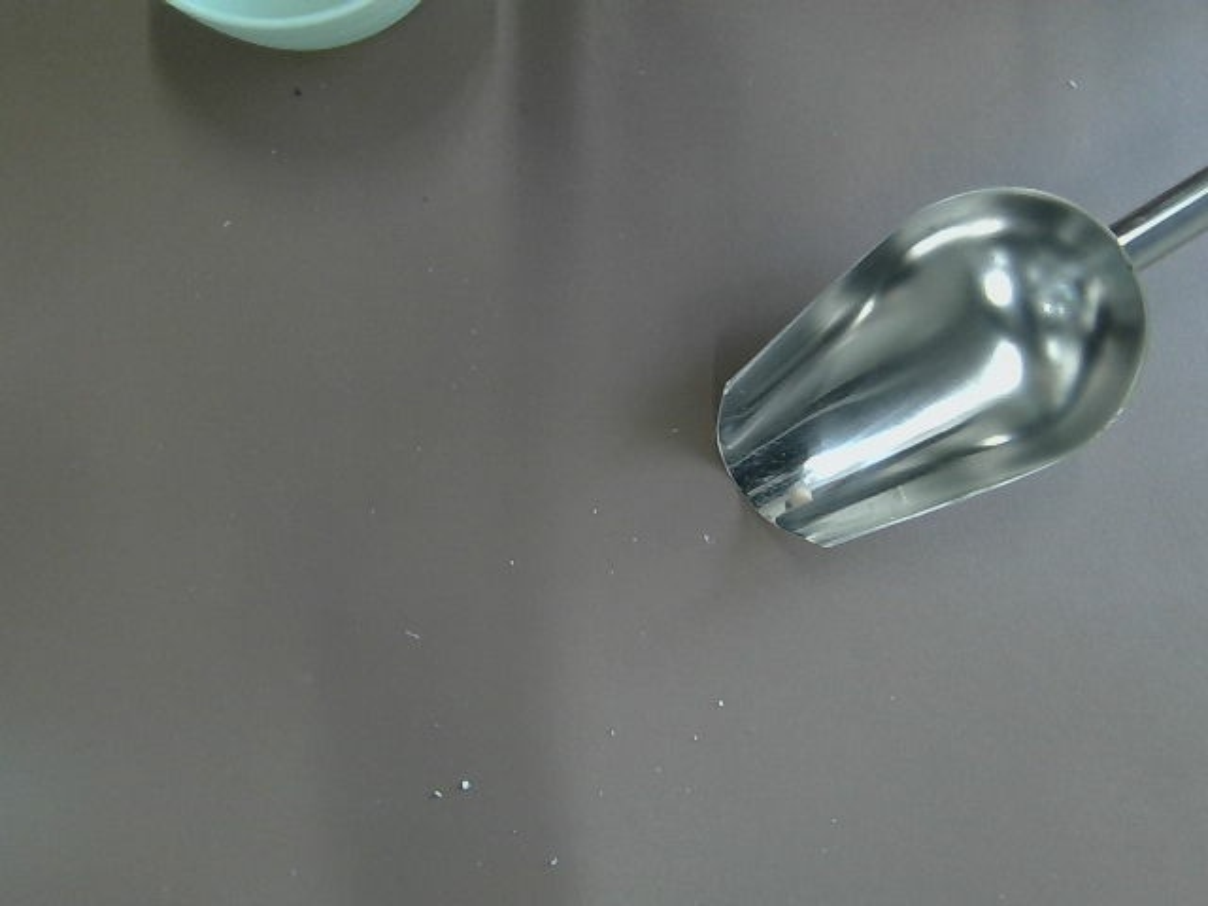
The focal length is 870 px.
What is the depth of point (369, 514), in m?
0.337
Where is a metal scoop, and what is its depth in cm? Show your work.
Position in the image: (935, 369)
Edge pixels: (718, 439), (1136, 280)
Span in the image = √((1136 - 718)² + (439 - 280)²) = 447 px
True span ≈ 15.0 cm
Depth = focal length × true span / span in the image = 870 × 15.0 / 447 = 29.2 cm
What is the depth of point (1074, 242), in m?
0.296
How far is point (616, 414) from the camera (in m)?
0.337
